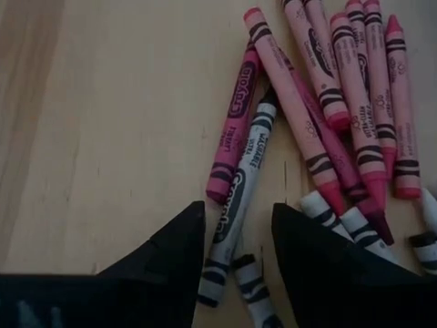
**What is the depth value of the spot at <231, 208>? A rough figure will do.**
0.11 m

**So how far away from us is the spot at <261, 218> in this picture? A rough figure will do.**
0.11 m

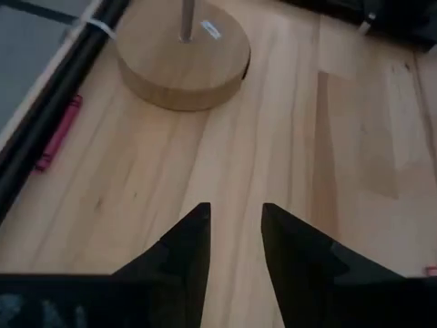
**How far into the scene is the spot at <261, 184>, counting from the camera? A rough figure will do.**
0.28 m

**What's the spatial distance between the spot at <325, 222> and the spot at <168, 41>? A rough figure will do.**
0.24 m

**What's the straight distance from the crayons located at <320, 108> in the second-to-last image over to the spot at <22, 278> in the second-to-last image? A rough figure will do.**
0.11 m

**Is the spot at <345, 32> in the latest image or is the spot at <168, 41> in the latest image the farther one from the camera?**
the spot at <345, 32> in the latest image

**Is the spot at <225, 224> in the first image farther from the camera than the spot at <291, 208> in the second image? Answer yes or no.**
no

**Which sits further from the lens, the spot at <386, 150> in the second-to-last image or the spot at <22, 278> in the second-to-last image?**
the spot at <386, 150> in the second-to-last image

